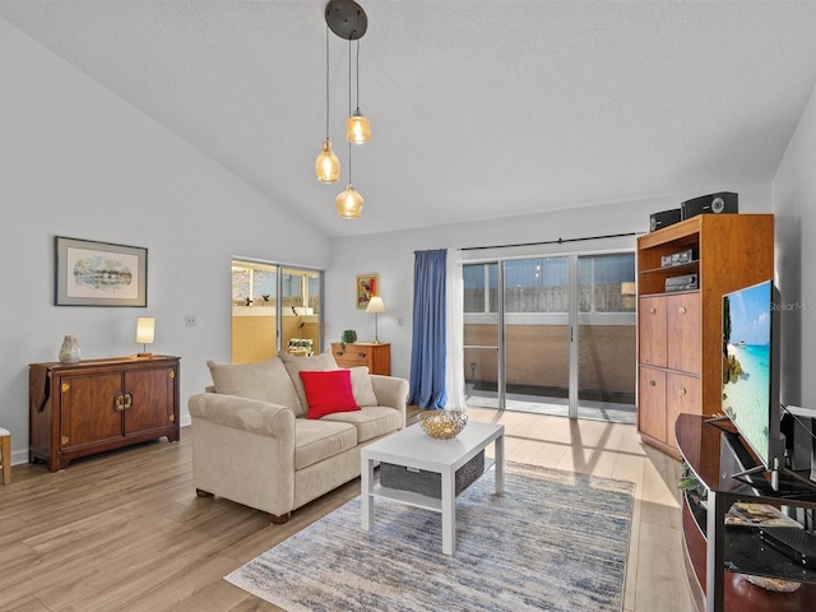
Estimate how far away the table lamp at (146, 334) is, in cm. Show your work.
Endpoints: (146, 316), (144, 357)
Actual span ≈ 37.6 cm
Span in pixels = √((146 - 144)² + (357 - 316)²) = 41 px
Focal length ≈ 450 px
Distance from the camera = focal length × actual span / span in pixels = 450 × 37.6 / 41 = 412.7 cm
